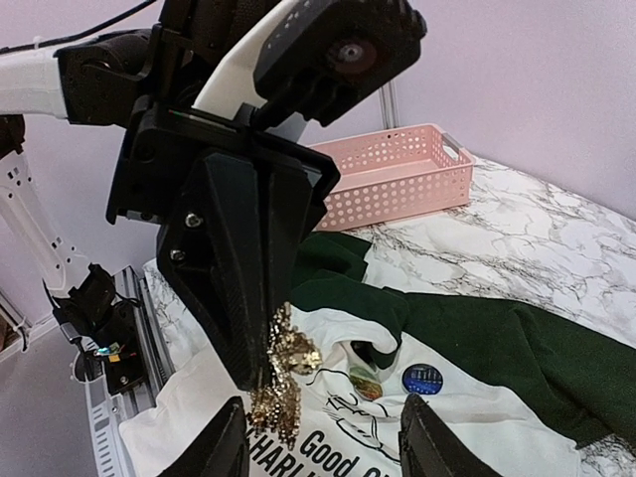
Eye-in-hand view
Should the robot shift its gripper right or left to close the space between the gripper and the smaller badge seen at [368, 387]?
=> Right.
In the direction the gripper is pointing, would moving 8 cm take the fingertips beyond the smaller badge seen at [368, 387]? Return a boolean.
=> False
From the camera's view, is my hand to the left of the blue round badge seen at [420, 378]? Return a boolean.
=> True
